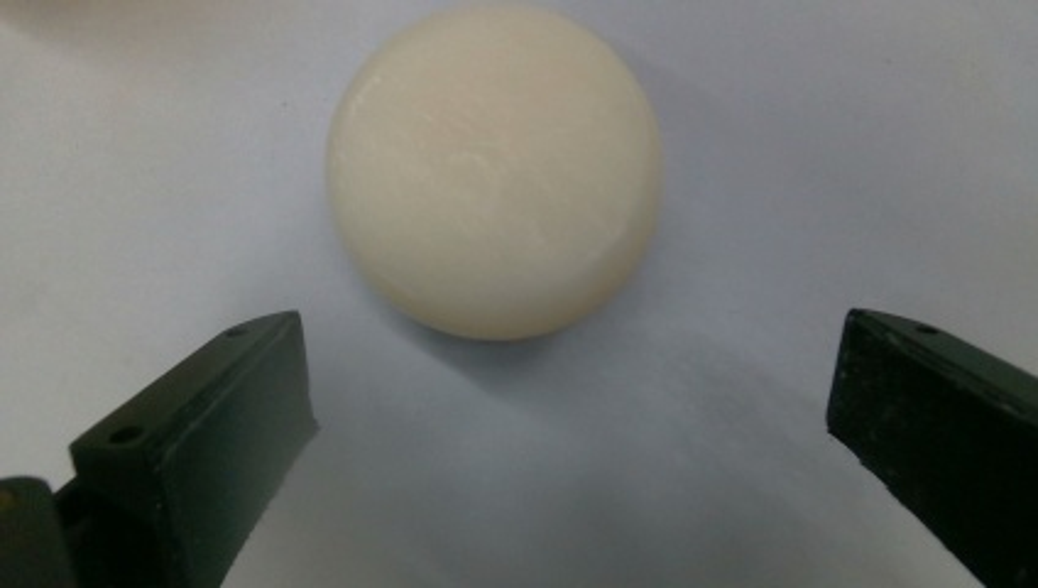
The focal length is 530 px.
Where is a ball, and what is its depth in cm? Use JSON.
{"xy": [493, 172], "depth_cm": 9.7}
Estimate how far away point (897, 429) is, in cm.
7.7
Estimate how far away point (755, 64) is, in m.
0.134
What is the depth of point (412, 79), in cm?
9.9
